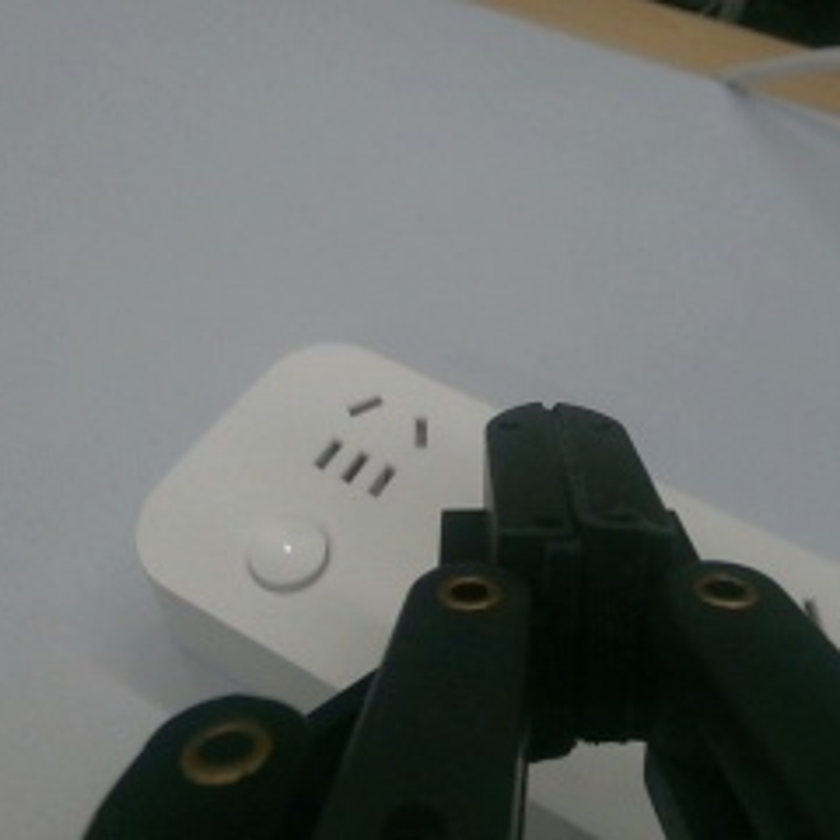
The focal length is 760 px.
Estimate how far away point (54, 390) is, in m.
0.199
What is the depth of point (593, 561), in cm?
7.6
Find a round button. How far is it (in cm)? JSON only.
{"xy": [288, 547], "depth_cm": 14.0}
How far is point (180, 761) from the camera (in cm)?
5.5
